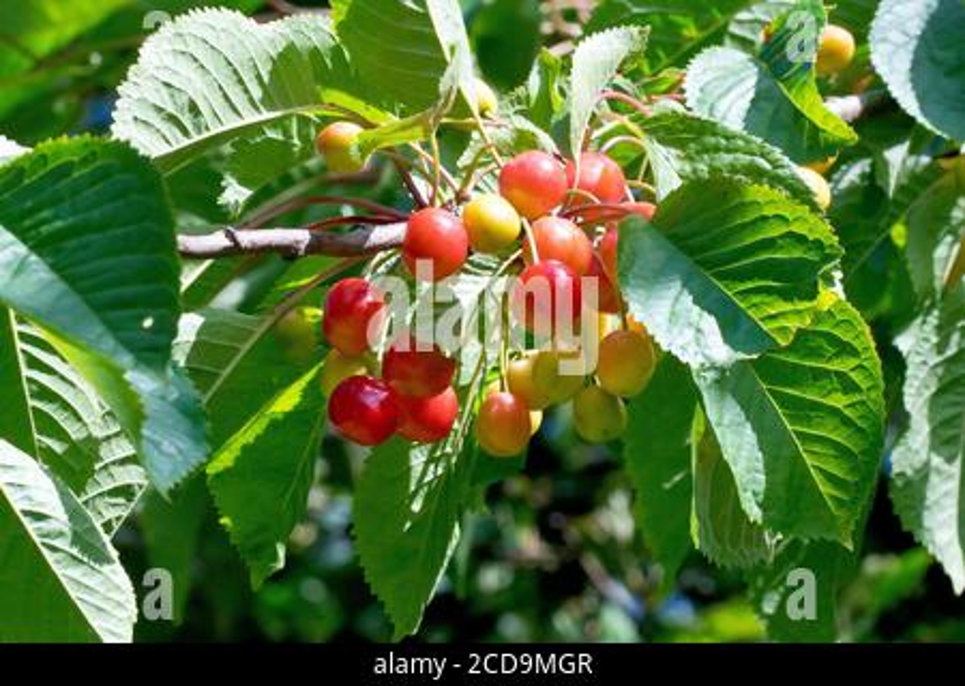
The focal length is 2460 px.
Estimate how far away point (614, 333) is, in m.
0.64
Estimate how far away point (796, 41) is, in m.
0.69
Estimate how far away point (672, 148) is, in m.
0.65
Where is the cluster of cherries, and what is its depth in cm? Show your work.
Pixel: (552, 271)
Opposite edges: (337, 429), (650, 206)
Span in the image = sqrt((650 - 337)**2 + (429 - 206)**2) = 384 px
Physical span ~ 9.9 cm
Distance from the camera = focal length * physical span / span in the image = 2460 * 9.9 / 384 = 63.4 cm
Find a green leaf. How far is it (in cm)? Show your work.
Pixel: (803, 427)
Opposite edges: (790, 534), (822, 311)
Span in the image = sqrt((822 - 790)**2 + (534 - 311)**2) = 225 px
Physical span ~ 5.8 cm
Distance from the camera = focal length * physical span / span in the image = 2460 * 5.8 / 225 = 63.4 cm
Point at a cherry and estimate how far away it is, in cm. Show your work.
Pixel: (352, 316)
Opposite edges: (346, 354), (361, 279)
Span in the image = sqrt((361 - 346)**2 + (354 - 279)**2) = 76 px
Physical span ~ 2.0 cm
Distance from the camera = focal length * physical span / span in the image = 2460 * 2.0 / 76 = 64.7 cm
